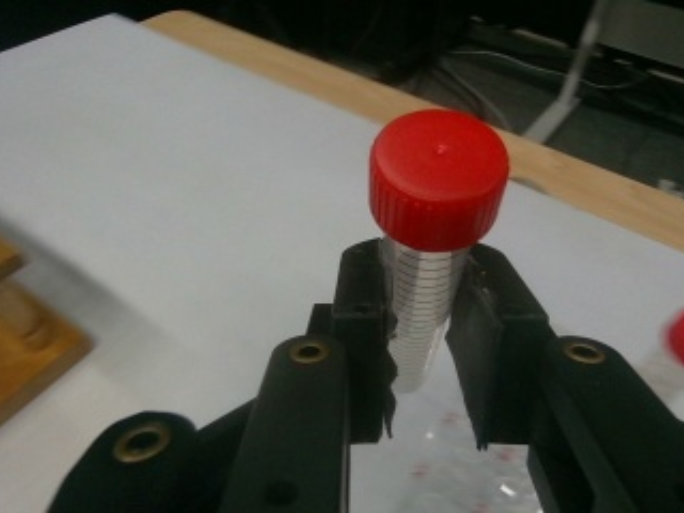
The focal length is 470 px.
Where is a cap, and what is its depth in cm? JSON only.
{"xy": [439, 152], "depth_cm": 6.0}
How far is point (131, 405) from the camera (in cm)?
25.2
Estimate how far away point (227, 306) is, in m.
0.30
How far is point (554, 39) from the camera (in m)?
1.96
